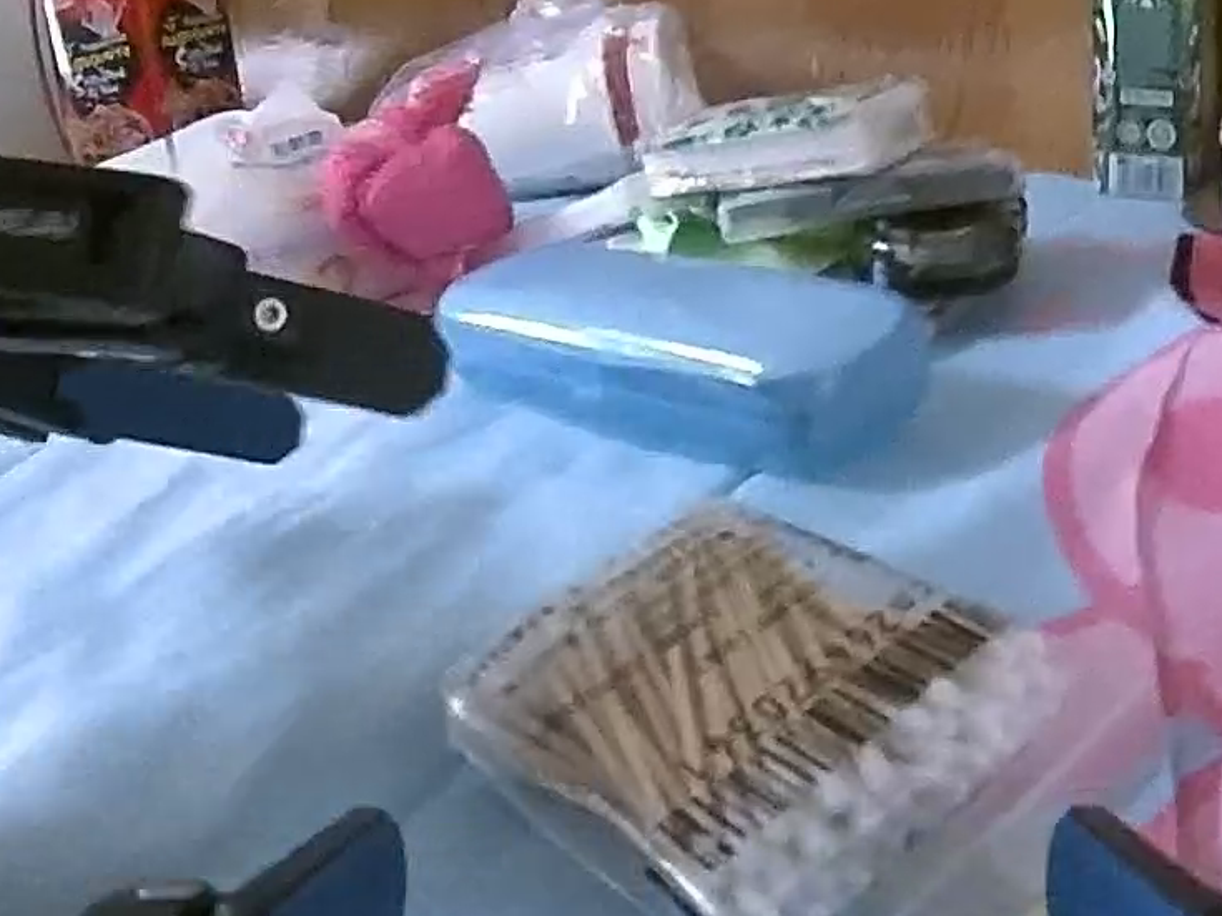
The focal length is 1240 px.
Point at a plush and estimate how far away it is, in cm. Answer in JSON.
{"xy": [413, 192], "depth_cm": 39.3}
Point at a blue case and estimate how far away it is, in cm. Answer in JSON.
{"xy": [687, 358], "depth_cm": 27.0}
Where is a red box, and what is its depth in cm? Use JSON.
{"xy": [137, 34], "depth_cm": 60.5}
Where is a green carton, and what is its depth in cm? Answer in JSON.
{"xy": [1153, 34], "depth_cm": 46.4}
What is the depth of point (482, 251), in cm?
41.7
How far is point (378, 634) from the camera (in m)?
0.241
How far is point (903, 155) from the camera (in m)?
0.339
